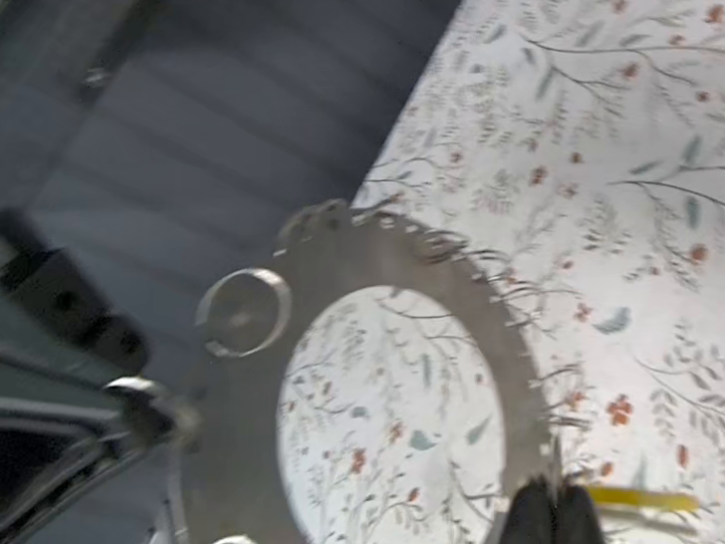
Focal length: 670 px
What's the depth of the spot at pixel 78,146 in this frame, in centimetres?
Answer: 74.3
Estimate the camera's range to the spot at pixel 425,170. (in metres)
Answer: 0.668
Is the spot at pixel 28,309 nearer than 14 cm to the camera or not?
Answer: no
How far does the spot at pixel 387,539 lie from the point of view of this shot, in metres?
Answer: 0.509
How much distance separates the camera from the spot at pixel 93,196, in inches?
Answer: 29.9
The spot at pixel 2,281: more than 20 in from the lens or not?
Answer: no
